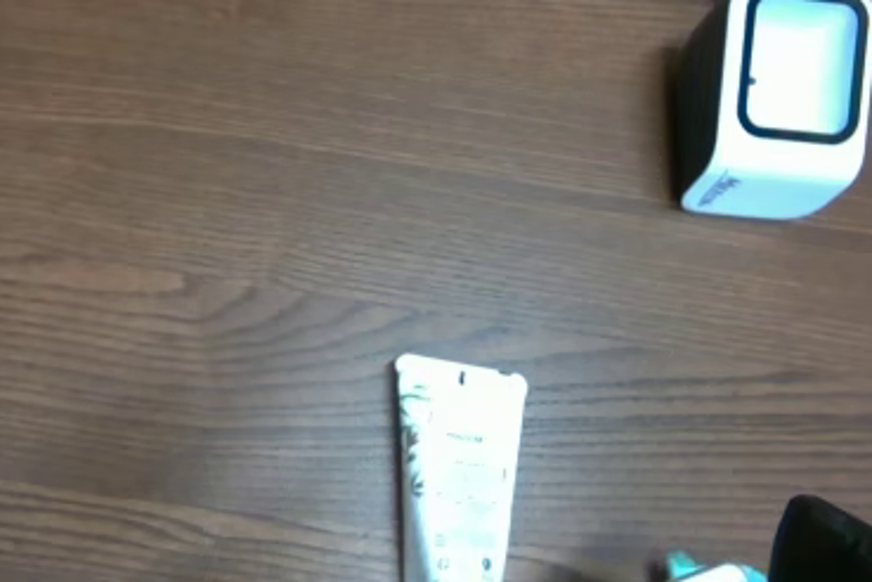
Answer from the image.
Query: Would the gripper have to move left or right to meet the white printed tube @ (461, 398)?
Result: Right
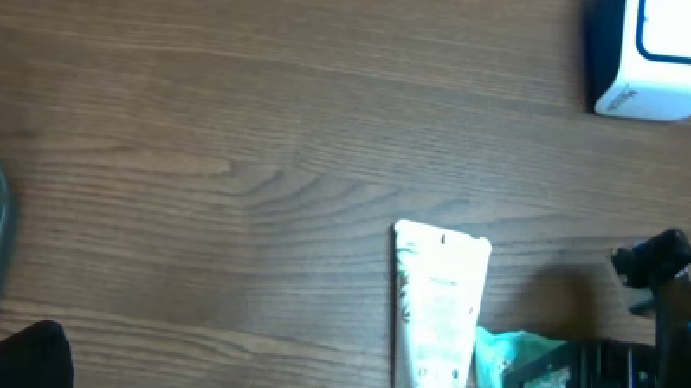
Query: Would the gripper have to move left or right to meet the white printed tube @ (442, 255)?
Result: Right
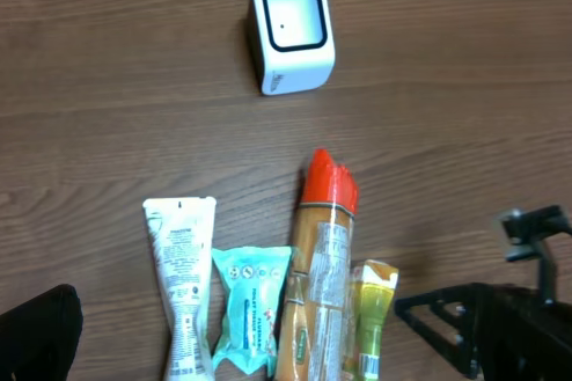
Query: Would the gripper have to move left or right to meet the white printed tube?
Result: Left
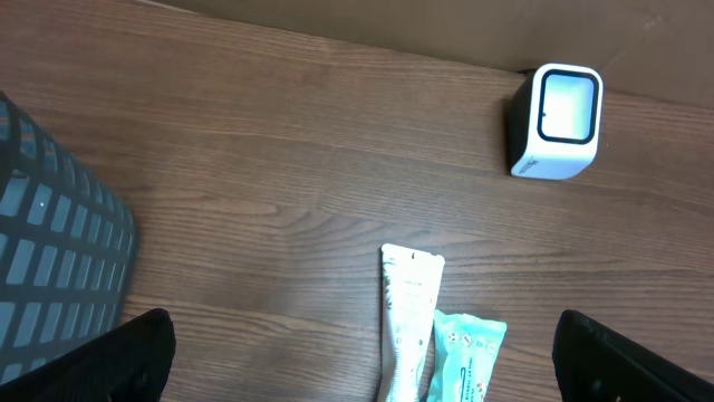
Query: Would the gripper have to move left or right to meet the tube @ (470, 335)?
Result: Right
